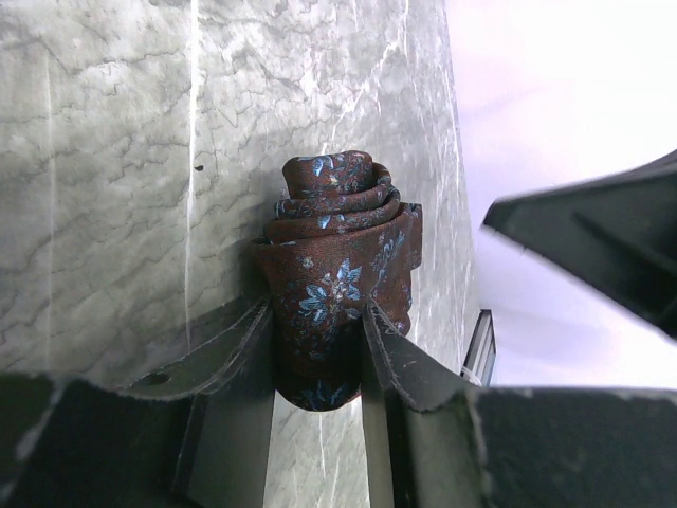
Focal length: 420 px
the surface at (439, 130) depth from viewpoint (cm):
40.5
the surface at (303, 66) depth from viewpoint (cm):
19.0
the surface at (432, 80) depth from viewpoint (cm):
38.8
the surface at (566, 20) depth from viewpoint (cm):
45.8
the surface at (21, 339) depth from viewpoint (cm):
8.7
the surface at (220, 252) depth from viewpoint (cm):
14.0
